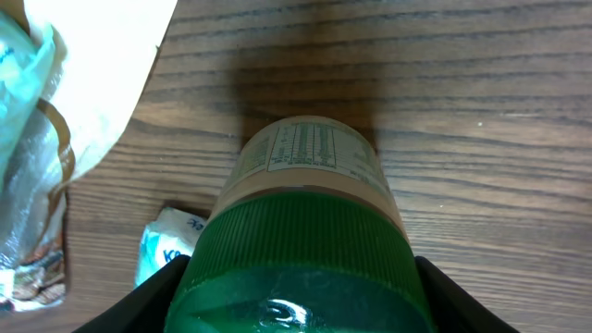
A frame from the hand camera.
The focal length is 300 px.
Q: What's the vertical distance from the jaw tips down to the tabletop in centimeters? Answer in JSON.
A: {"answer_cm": 5.8}
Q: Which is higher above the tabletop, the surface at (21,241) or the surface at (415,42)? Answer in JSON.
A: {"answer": "surface at (21,241)"}
